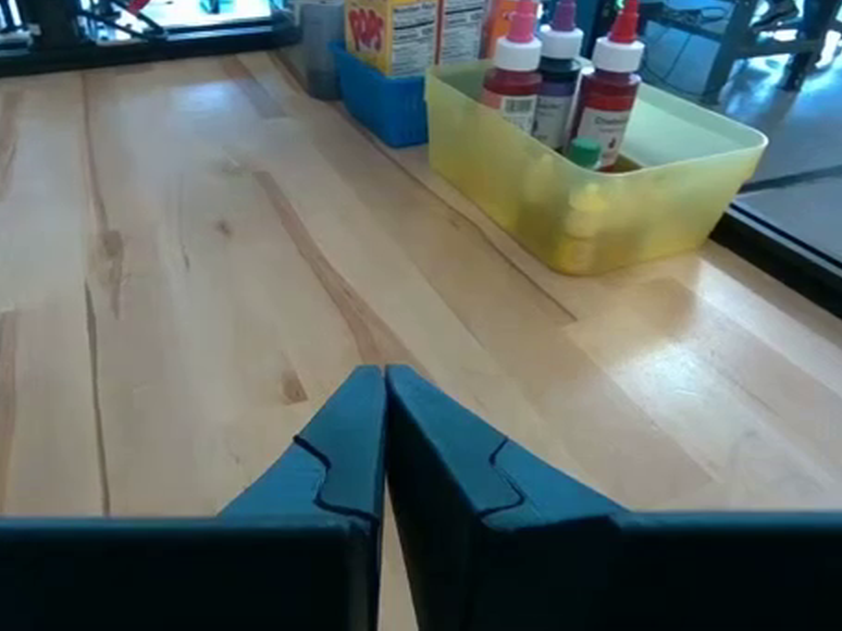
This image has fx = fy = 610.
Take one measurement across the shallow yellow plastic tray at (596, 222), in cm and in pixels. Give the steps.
True size ≈ 18.6 cm
Edges: (430, 156), (732, 194)
Size in the image = √((732 − 430)² + (194 − 156)²) = 304 px
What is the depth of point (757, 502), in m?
0.222
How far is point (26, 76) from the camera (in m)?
0.608
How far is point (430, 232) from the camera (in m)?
0.372
